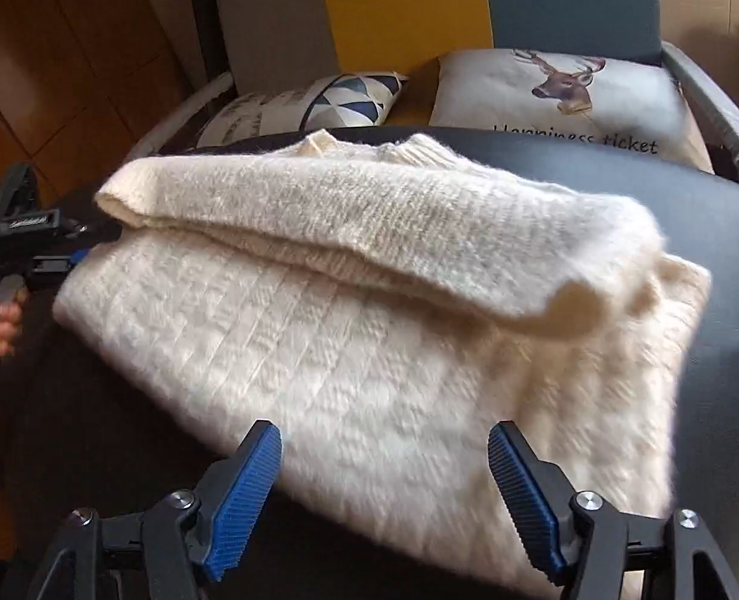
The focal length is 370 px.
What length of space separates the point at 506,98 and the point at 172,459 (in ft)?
2.214

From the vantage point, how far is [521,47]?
2.038ft

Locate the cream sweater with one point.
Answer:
(367, 326)

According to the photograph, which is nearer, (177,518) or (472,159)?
(177,518)

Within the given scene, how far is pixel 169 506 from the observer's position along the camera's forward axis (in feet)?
0.223

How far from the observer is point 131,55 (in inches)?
38.76

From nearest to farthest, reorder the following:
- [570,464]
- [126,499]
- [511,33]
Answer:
[570,464] < [126,499] < [511,33]

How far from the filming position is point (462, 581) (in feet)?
0.420

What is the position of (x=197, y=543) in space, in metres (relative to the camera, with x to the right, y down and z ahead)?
(-0.039, 0.052, 0.062)

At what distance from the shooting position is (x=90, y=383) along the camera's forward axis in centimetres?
26.9

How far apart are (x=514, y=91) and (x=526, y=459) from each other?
64.2 centimetres

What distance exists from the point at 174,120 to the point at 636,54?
1.144 metres

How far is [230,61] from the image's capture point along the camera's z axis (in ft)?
2.993

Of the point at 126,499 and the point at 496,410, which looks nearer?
the point at 496,410

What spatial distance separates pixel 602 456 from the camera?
11.2 centimetres

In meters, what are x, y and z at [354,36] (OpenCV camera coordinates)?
(-0.044, -0.655, 0.747)

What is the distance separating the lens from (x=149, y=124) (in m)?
1.181

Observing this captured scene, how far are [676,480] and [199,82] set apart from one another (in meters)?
1.761
